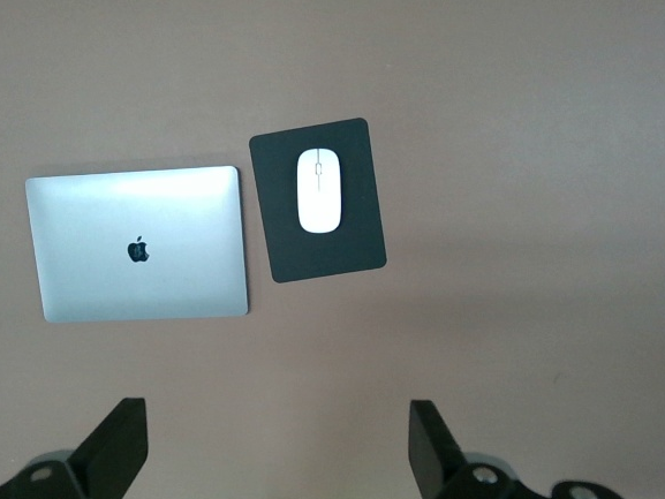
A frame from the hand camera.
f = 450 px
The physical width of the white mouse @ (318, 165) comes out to 5.7 cm.
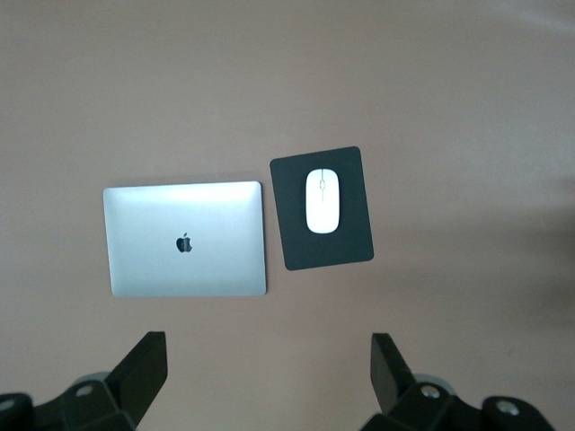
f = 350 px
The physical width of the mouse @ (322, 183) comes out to 5.9 cm.
